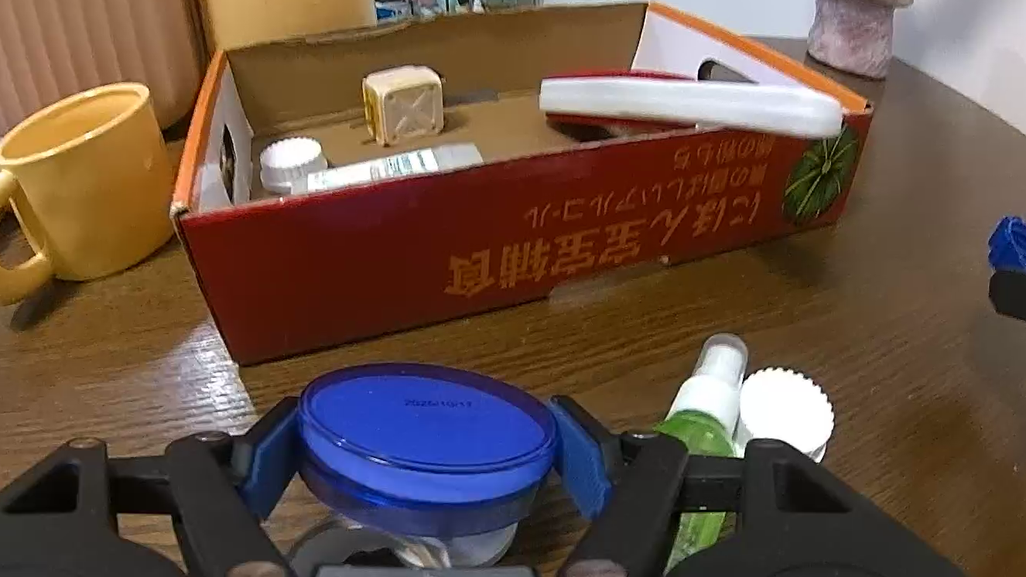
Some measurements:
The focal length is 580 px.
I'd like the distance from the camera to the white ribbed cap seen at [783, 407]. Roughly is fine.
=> 16 centimeters.
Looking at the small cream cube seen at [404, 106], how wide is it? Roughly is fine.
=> 5 centimeters.
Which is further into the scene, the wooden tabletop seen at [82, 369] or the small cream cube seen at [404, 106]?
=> The small cream cube.
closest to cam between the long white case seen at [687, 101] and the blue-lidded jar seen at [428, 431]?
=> The blue-lidded jar.
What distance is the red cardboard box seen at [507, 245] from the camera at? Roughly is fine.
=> 21 centimeters.
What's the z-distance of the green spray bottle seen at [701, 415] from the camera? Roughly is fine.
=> 15 centimeters.
